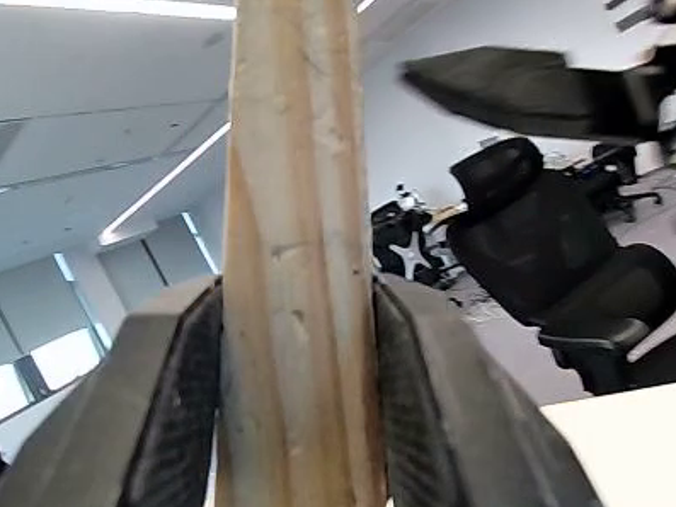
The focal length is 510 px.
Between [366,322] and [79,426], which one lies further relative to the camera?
[366,322]

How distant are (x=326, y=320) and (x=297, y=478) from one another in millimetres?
25

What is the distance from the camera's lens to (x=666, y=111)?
16.6 centimetres

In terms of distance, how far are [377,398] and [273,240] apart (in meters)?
0.031

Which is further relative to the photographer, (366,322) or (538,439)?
(366,322)

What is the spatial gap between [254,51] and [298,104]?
0.014 m

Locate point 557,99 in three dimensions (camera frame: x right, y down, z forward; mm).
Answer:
(64, -45, 158)

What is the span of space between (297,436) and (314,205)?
38mm

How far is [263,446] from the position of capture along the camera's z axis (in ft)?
0.270

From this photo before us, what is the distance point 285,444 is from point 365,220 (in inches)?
1.57

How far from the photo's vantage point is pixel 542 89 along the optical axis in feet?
0.517

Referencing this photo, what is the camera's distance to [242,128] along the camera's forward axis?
0.301 ft

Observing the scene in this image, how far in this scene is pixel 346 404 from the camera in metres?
0.084

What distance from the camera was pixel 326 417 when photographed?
83 millimetres

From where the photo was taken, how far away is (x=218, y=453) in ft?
0.270

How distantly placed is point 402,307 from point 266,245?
0.083 feet

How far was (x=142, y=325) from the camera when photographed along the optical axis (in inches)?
2.81

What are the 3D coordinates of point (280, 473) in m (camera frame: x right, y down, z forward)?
(-0.009, 0.035, 0.082)

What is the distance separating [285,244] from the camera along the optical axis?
0.088 m

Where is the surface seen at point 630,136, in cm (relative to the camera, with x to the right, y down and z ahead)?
(8.9, -3.6, 16.8)
